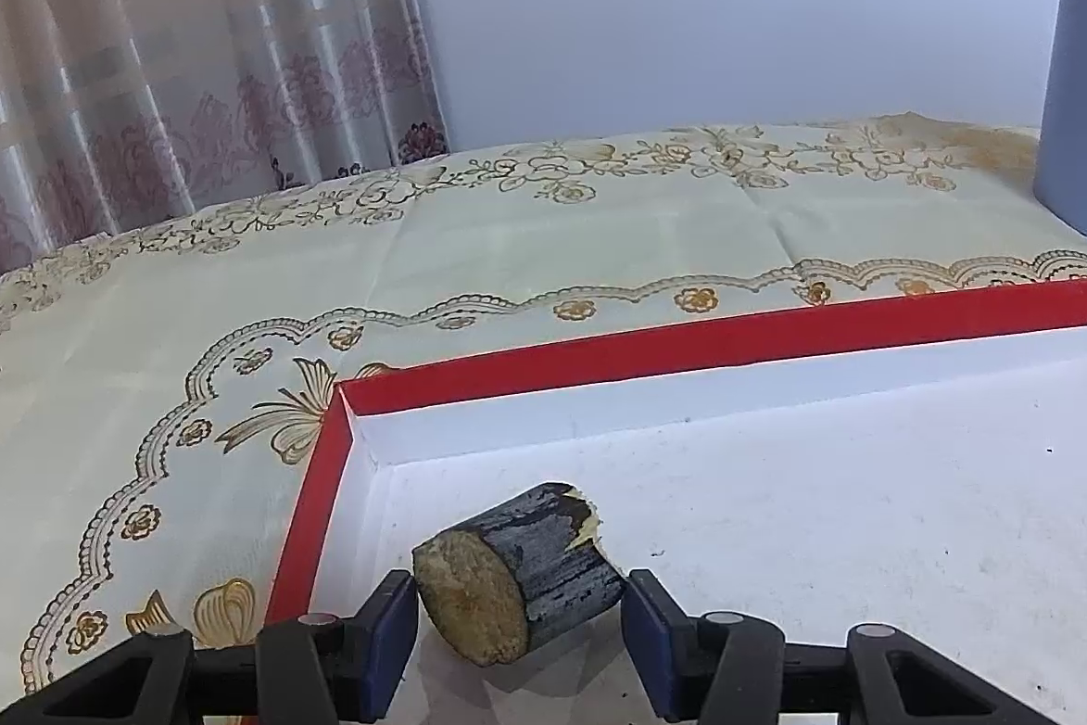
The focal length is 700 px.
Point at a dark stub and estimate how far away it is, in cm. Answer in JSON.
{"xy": [516, 582], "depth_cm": 13.0}
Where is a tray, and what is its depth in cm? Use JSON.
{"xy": [711, 346], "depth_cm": 21.1}
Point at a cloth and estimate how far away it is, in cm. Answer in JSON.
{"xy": [62, 452], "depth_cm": 27.5}
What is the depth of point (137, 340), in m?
0.35
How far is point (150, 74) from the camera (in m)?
0.71
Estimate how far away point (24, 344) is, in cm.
38.5
